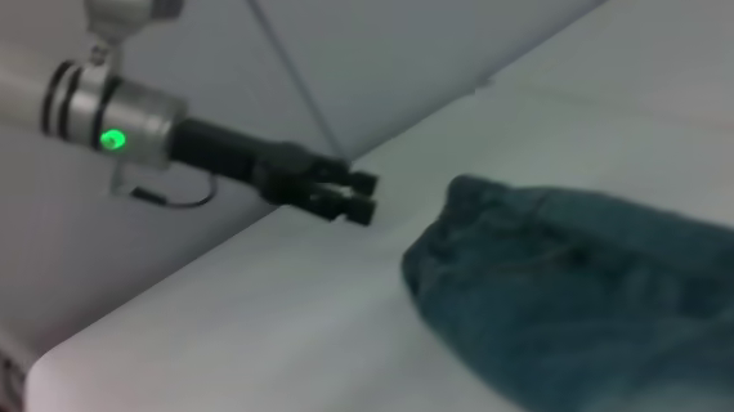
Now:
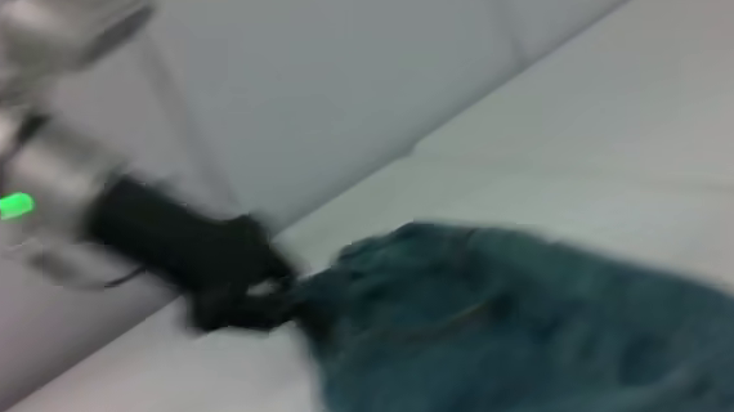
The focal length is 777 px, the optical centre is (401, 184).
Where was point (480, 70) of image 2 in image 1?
[556, 4]
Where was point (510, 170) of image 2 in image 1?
[578, 111]
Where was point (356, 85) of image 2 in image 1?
[434, 20]
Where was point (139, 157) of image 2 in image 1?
[236, 86]
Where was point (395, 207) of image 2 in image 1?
[468, 141]
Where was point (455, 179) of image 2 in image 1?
[525, 116]
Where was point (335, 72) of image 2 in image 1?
[415, 7]
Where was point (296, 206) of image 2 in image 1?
[375, 133]
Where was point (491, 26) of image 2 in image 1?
out of view
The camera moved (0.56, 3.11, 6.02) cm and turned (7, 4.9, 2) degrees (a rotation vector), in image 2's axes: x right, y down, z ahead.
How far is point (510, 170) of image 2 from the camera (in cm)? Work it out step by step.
In image 1: (578, 111)
Lens distortion: small
With the camera's turn undone = (578, 111) rotated by (-7, -4.9, -2) degrees = (508, 202)
Shift in y = 202 − 170 = 32 px
Pixels from centre = 202 − 184 = 18 px
Depth = (focal length × move down − pixels from centre × move ahead) ÷ shift = (777 × 3.11 − 18 × 6.02) ÷ 32 = (2416.47 − 108.36) ÷ 32 = 2308.11 ÷ 32 = 72.1 cm
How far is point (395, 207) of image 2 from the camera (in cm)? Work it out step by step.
In image 1: (468, 141)
Lens distortion: small
With the camera's turn undone = (468, 141) rotated by (-7, -4.9, -2) degrees = (401, 235)
Shift in y = 235 − 207 = 28 px
Pixels from centre = 235 − 184 = 51 px
Depth = (focal length × move down − pixels from centre × move ahead) ÷ shift = (777 × 3.11 − 51 × 6.02) ÷ 28 = (2416.47 − 307.02) ÷ 28 = 2109.45 ÷ 28 = 75.3 cm
